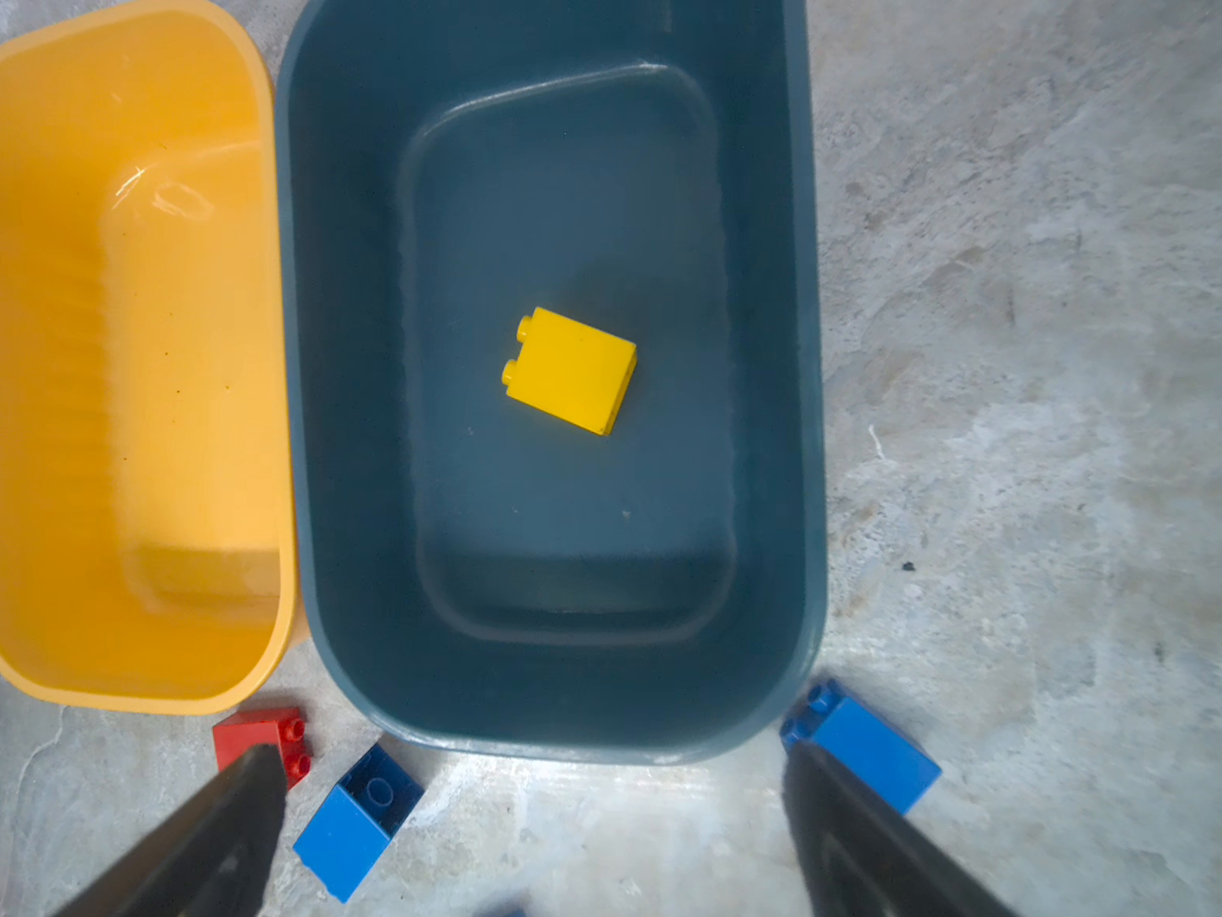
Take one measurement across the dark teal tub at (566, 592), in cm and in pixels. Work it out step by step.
Physical span ≈ 16.2 cm
Edge pixels: (290, 386), (819, 372)
Span in pixels = √((819 - 290)² + (386 - 372)²) = 529 px
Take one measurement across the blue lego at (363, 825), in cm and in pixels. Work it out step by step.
Physical span ≈ 3.1 cm
Edge pixels: (326, 798), (388, 844)
Span in pixels = √((388 - 326)² + (844 - 798)²) = 77 px
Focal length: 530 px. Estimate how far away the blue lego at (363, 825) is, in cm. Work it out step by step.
Distance = focal length × physical span / span in pixels = 530 × 3.1 / 77 = 21.3 cm
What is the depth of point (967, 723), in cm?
19.3
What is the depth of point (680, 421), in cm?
21.2
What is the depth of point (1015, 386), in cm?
18.6
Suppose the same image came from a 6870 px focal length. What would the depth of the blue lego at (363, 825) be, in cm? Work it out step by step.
Distance = focal length × physical span / span in pixels = 6870 × 3.1 / 77 = 276.6 cm
